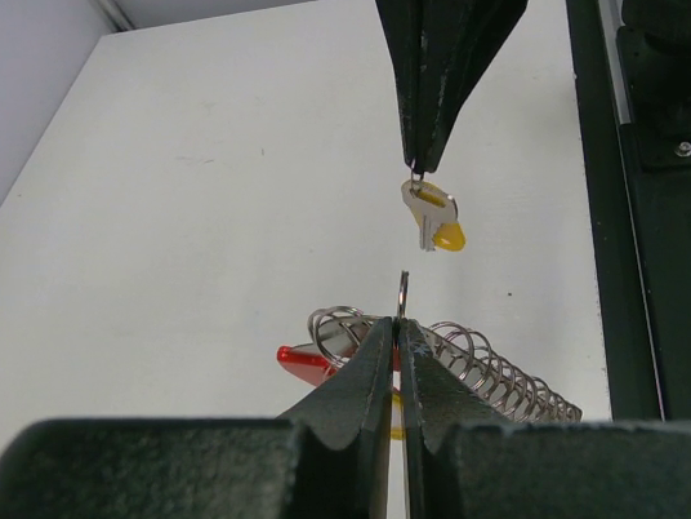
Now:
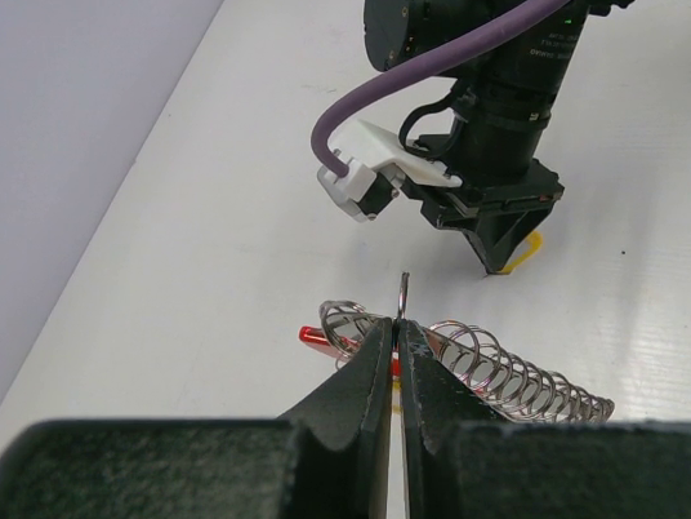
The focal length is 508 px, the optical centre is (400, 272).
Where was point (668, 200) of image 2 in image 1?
[540, 243]
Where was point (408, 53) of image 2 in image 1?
moved
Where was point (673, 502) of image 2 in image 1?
on the gripper
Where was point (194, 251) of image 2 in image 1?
[61, 341]
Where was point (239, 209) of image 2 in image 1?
[113, 291]
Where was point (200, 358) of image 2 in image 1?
hidden
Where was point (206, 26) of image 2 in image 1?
[61, 100]
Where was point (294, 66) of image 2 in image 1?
[165, 138]
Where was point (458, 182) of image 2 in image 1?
moved
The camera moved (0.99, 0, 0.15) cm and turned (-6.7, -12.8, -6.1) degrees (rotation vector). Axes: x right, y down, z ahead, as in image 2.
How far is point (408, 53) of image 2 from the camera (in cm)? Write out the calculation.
Match in image 1: it moved, so can't triangulate
Estimated depth ≈ 24.5 cm
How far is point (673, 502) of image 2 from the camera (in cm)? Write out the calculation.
Match in image 1: it moves with the camera, so can't triangulate
Estimated depth ≈ 3.1 cm
